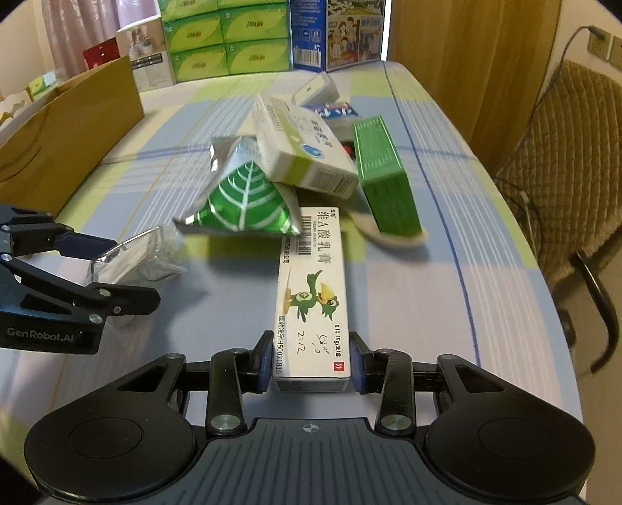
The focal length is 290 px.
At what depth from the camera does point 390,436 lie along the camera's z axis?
0.054 metres

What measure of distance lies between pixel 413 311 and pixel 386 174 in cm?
9.2

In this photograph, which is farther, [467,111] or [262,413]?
[467,111]

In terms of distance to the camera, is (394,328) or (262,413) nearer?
(262,413)

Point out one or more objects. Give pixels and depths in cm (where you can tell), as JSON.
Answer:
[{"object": "green bird", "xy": [311, 287], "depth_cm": 14.9}, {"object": "brown cardboard box", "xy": [74, 116]}]

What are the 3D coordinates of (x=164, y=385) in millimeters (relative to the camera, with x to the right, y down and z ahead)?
(-40, 32, 68)

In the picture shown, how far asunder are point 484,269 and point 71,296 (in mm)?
275

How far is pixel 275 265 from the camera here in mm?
211

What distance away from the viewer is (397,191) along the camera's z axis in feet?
0.583

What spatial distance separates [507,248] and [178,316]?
276 mm

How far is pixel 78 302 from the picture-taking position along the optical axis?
0.354 ft

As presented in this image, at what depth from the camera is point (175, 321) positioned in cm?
18.3

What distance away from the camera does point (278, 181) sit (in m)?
0.194

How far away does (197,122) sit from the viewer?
0.371m

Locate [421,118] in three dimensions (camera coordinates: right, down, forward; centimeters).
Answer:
(16.4, -22.1, 36.5)

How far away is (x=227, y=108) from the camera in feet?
1.286

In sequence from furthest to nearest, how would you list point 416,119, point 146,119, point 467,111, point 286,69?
point 467,111, point 286,69, point 146,119, point 416,119

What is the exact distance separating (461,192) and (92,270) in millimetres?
335
